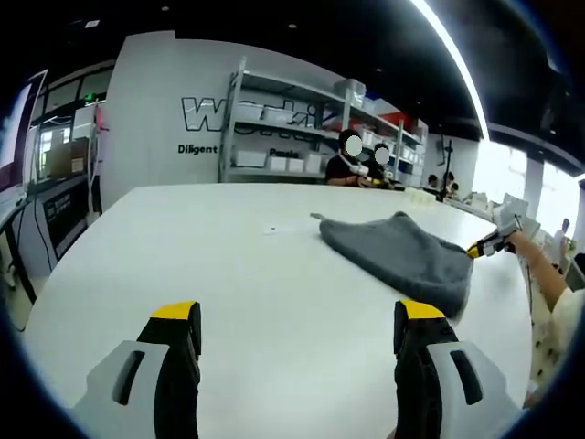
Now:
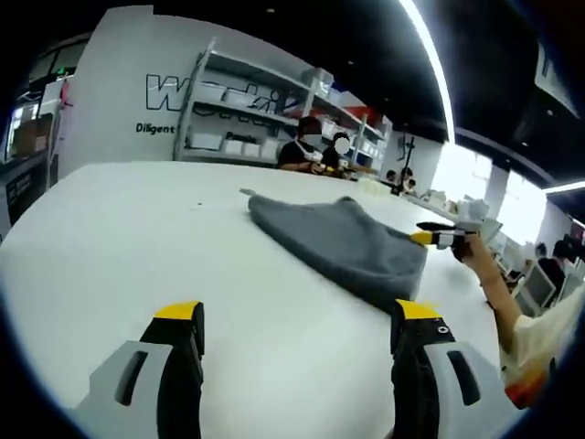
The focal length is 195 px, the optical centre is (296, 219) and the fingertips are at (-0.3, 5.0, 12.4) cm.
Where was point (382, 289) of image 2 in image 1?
[441, 297]
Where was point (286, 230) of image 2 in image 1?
[357, 249]
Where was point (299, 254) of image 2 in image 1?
[372, 271]
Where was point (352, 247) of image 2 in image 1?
[412, 260]
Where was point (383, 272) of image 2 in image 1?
[439, 281]
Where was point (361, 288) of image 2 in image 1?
[425, 297]
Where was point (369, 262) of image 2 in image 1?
[428, 273]
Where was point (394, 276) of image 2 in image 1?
[448, 284]
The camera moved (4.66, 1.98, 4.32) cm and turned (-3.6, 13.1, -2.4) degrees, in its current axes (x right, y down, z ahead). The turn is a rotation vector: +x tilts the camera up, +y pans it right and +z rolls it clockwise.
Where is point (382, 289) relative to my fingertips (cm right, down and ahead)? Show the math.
Match in image 1: (441, 297)
Lens distortion: too large to triangulate
Depth ≈ 20.7 cm
Right of the camera ≈ 10.4 cm
Down from the camera ≈ 8.4 cm
From the fingertips = (right, down, depth) - fingertips = (10.4, 8.4, 20.7) - (-0.3, 5.0, 12.4) = (10.7, 3.4, 8.3) cm
Between the fingers? no
